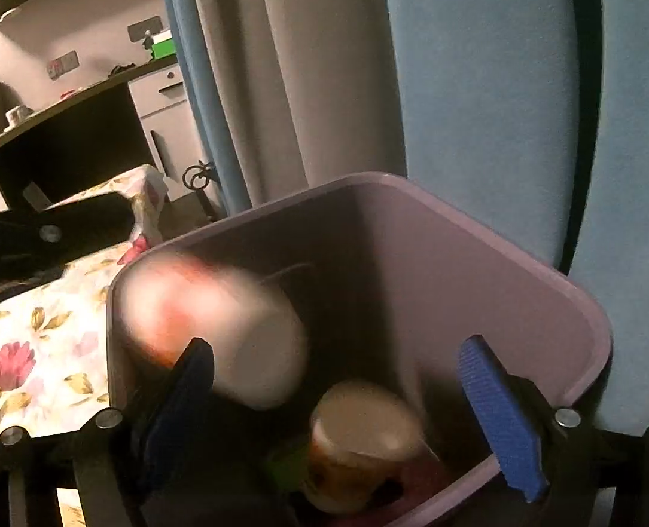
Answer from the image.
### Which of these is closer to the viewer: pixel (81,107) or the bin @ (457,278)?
The bin @ (457,278).

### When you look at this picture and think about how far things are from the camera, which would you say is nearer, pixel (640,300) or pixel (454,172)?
Pixel (640,300).

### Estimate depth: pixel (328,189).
300 mm.

